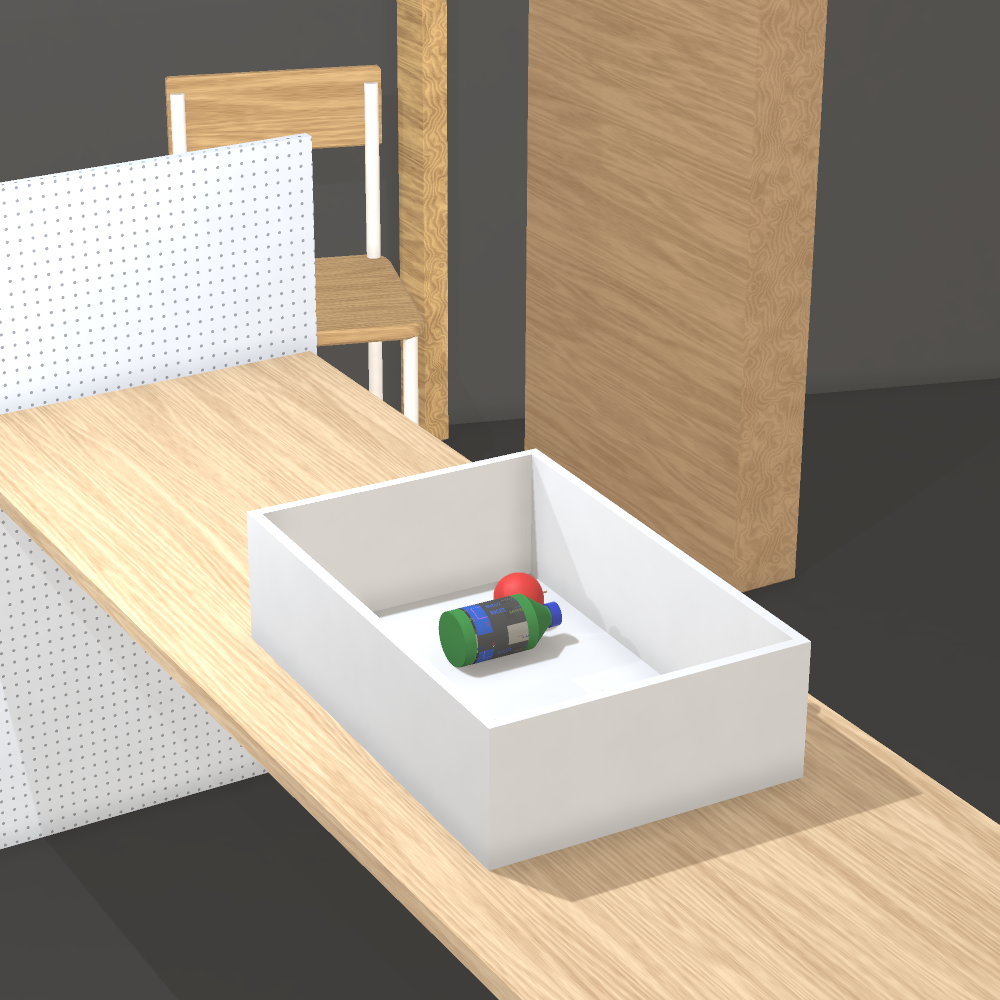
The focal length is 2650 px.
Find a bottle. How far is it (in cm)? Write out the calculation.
Pixel: (495, 628)
Edge pixels: (441, 642), (560, 612)
Size in pixels = √((560 − 441)² + (642 − 612)²) = 123 px
True size ≈ 15.1 cm
Depth = focal length × true size ÷ size in pixels = 2650 × 15.1 ÷ 123 = 325.3 cm
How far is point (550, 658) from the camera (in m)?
3.19
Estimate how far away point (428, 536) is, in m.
3.30
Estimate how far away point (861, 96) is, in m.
5.62
